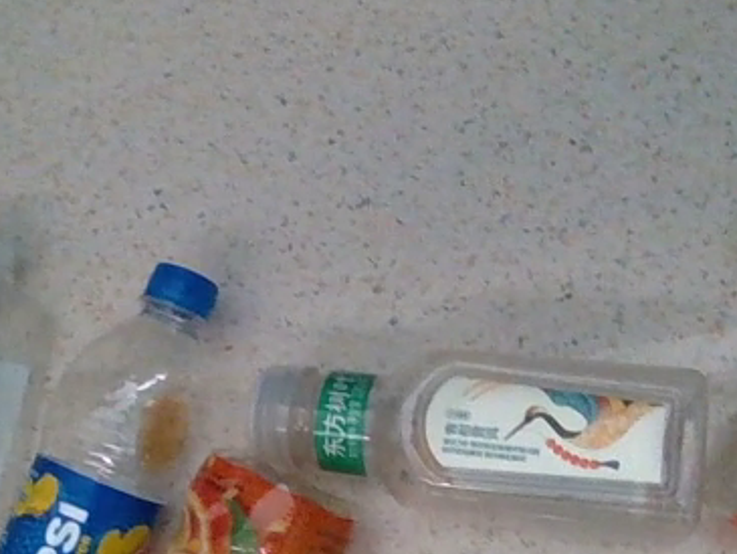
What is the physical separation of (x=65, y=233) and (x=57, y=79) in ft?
0.321

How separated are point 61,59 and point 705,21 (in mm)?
333

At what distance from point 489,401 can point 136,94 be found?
27.1 centimetres

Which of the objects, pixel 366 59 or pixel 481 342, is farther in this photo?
pixel 366 59

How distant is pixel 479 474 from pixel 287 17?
27.1 cm

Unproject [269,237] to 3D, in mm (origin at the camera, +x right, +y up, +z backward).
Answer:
(-48, 18, -380)

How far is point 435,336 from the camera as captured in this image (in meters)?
0.344

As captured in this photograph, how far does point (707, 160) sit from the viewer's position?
0.348 meters

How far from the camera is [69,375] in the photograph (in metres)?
0.318

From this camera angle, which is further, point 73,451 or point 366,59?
point 366,59

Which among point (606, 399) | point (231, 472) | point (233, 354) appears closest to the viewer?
point (606, 399)

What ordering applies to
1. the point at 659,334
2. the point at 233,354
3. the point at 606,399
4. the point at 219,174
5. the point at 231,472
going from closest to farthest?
1. the point at 606,399
2. the point at 231,472
3. the point at 659,334
4. the point at 233,354
5. the point at 219,174

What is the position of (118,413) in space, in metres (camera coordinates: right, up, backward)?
(-0.100, -0.054, -0.307)

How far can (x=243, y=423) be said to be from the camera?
1.141 feet

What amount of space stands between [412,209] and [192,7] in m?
0.181

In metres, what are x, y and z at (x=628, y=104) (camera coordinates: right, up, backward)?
(0.115, 0.075, -0.366)

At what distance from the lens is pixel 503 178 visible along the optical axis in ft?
1.199

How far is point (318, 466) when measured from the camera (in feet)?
0.966

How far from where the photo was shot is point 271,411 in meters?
0.297

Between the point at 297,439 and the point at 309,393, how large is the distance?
0.059ft

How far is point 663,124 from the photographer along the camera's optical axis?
0.359 metres

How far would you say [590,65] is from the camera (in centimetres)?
37.7
